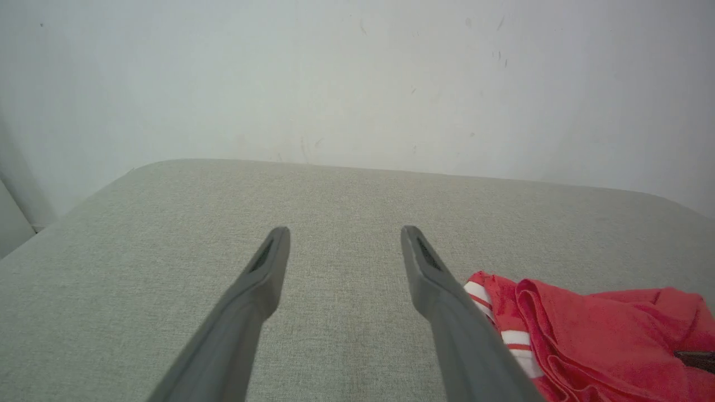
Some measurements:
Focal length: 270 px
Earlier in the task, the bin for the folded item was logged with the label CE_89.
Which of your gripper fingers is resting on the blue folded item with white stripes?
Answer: The folded item with white stripes is red, not blue.
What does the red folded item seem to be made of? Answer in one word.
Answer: Fabric
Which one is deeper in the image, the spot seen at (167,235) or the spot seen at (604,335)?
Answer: The spot seen at (167,235)
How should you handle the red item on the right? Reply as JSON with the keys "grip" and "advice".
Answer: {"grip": "gentle pinch on a raised fold", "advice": "lift slowly so the soft material does not snag or slip"}
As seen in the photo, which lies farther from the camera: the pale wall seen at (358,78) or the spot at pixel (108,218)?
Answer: The pale wall seen at (358,78)
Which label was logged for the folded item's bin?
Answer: The label CE_89
